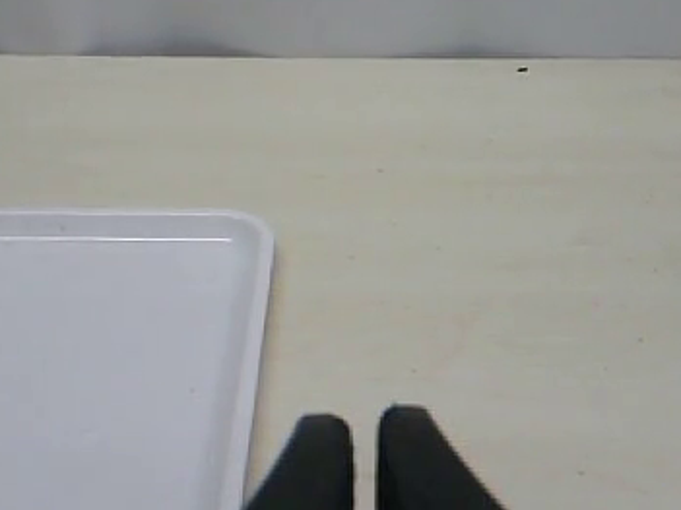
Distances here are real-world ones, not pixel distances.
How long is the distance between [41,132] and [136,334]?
22.2 centimetres

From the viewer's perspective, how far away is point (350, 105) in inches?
25.32

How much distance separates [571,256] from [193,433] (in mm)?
218

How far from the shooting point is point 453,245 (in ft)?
1.65

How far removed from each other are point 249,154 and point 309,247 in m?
0.11

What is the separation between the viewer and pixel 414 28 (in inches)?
27.52

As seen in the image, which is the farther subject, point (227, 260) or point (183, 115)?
point (183, 115)

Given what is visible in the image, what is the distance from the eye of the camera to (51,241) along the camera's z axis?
508 mm

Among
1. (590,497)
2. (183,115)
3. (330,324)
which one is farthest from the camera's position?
(183,115)

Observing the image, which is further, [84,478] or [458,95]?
[458,95]

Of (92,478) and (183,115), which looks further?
(183,115)

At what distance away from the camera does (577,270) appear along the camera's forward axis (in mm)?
484

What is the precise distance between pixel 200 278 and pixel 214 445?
11.8 cm

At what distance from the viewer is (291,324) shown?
44.5 centimetres

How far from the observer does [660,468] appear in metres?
0.38

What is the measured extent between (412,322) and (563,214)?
0.13 m

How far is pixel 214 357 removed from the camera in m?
0.43

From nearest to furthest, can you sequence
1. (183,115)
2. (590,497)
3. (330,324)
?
(590,497) → (330,324) → (183,115)

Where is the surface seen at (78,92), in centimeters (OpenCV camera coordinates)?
(-18.1, -11.3, 66.0)

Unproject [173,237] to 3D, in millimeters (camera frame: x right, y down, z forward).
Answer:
(-90, -9, 511)

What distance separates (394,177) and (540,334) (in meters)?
0.16

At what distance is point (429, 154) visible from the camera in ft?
1.92

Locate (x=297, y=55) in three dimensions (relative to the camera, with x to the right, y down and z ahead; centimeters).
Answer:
(-3.2, -15.0, 71.6)
